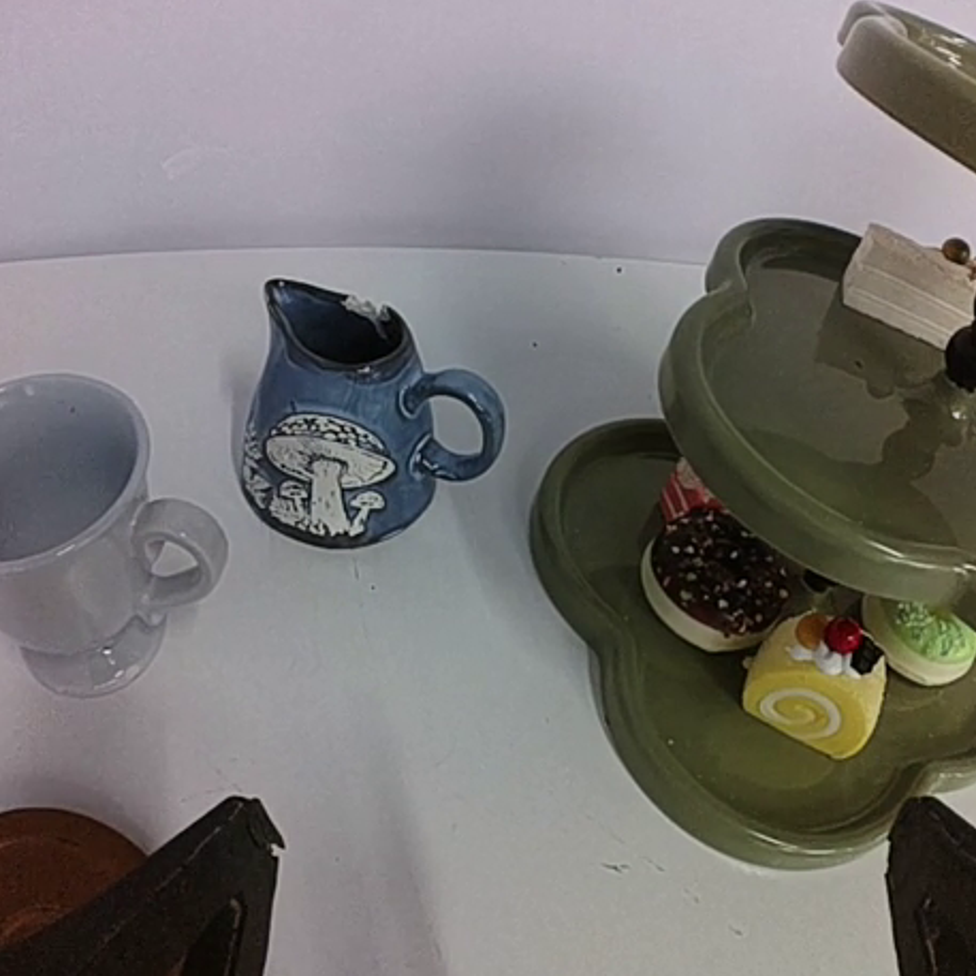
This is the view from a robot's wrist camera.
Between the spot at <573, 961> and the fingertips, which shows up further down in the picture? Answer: The spot at <573, 961>
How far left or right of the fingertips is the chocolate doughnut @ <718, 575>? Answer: Right by 0.058 metres
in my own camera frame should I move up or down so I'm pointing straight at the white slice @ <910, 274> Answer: Up
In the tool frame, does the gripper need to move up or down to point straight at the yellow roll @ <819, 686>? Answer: Down
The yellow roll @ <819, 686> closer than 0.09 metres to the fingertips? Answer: No
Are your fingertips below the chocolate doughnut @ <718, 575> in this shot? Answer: Yes
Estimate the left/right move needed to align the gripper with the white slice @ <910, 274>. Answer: Right by 0.138 metres
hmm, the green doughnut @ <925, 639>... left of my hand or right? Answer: Right
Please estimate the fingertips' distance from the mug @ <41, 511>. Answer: Roughly 0.240 metres
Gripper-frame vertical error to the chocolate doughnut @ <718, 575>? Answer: Down by 0.087 metres
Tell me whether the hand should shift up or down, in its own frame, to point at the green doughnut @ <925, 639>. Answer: Down
